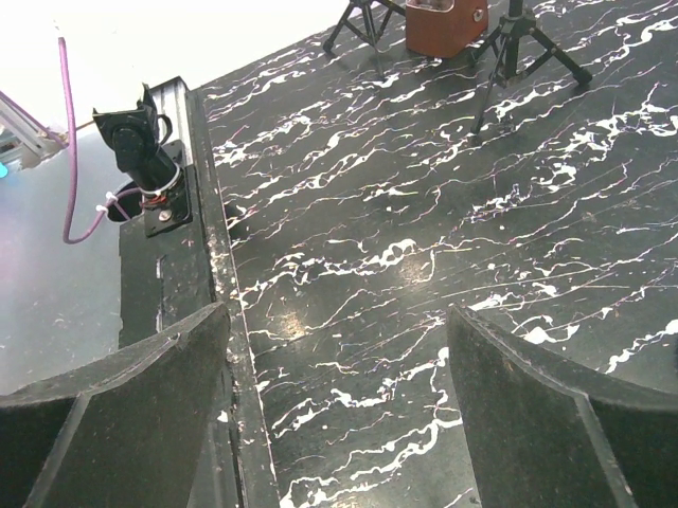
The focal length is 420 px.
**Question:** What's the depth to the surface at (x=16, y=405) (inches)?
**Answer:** Approximately 2.2 inches.

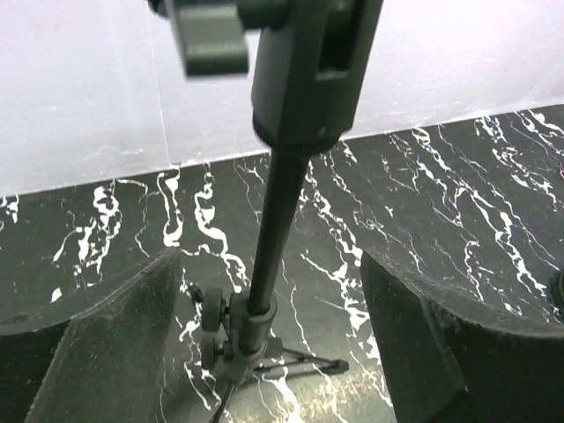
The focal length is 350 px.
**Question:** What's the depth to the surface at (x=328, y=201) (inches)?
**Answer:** Approximately 16.9 inches.

